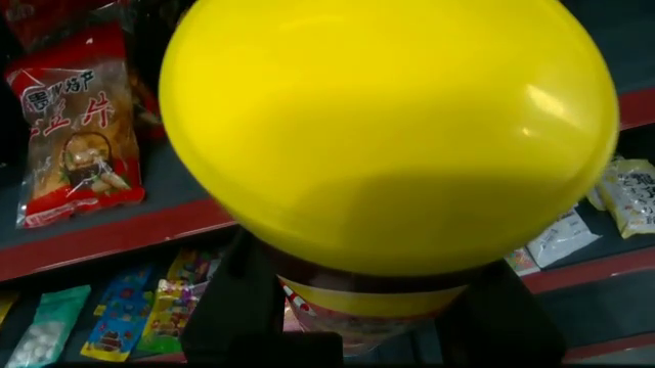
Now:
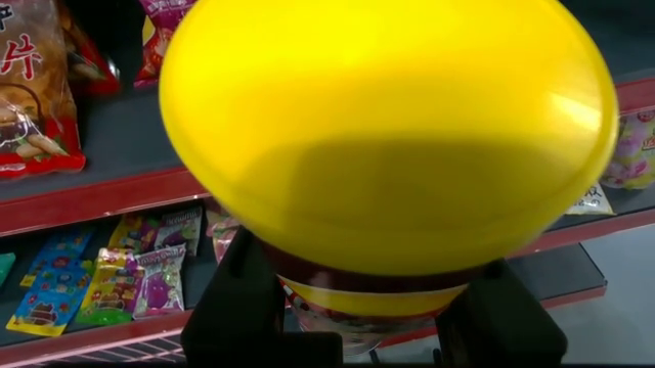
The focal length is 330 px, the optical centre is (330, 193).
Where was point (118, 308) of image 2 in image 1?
[173, 336]
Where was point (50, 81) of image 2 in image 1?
[119, 128]
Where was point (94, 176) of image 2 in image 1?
[151, 206]
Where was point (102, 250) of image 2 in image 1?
[161, 282]
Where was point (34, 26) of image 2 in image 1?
[109, 84]
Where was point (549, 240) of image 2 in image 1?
[620, 262]
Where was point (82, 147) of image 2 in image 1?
[142, 182]
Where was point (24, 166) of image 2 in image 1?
[96, 200]
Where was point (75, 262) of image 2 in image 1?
[138, 293]
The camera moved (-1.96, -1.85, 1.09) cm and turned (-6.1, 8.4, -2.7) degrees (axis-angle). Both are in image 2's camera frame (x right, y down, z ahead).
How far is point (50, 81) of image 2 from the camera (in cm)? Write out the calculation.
In image 1: (119, 128)
Lens distortion: too large to triangulate
Depth by eye: about 37.6 cm
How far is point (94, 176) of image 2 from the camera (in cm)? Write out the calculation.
In image 1: (151, 206)
Lens distortion: small
Without the rotation = (151, 206) rotated by (6.1, -8.4, 2.7) degrees = (82, 160)
Parallax in y = 160 - 176 = -16 px
Pixels from centre = 160 - 193 = -33 px
Depth = (focal length * move down - pixels from centre * move ahead) / parallax = (330 * (-1.85) - (-33) * 1.09) / (-16) = (-610.5 - (-35.97)) / (-16) = -574.53 / (-16) = 35.9 cm
